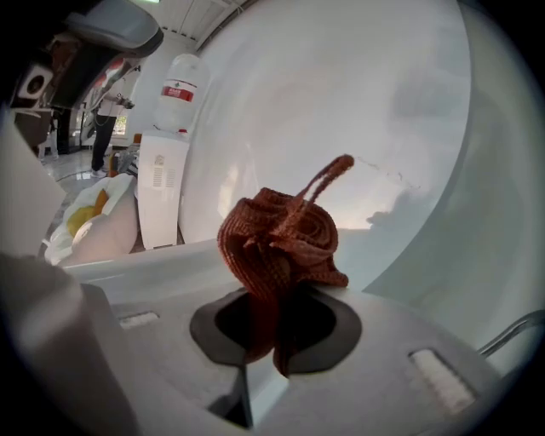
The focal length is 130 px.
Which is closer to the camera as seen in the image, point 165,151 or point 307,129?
point 307,129

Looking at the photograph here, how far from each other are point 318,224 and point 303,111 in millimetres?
286

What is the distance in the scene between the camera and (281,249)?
0.083 meters

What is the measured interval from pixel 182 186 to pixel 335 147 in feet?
3.580

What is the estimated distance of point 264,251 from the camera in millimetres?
79

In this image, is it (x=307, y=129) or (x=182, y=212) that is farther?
(x=182, y=212)

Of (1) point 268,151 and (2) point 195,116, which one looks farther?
(2) point 195,116

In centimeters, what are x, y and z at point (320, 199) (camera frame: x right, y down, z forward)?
(9.0, -2.9, 23.8)

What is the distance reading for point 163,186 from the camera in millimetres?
674

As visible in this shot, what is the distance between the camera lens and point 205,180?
575 millimetres

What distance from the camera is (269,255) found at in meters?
0.080

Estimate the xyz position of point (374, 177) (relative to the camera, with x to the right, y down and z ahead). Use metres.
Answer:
(0.165, -0.061, 0.175)

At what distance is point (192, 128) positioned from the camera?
677 millimetres

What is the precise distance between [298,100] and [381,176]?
0.843 ft

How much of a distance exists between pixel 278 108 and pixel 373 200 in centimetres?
31.9

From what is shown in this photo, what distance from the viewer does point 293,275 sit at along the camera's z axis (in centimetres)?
8.7

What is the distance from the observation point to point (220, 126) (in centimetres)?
47.7

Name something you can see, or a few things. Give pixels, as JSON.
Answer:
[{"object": "cloth", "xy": [277, 242]}]
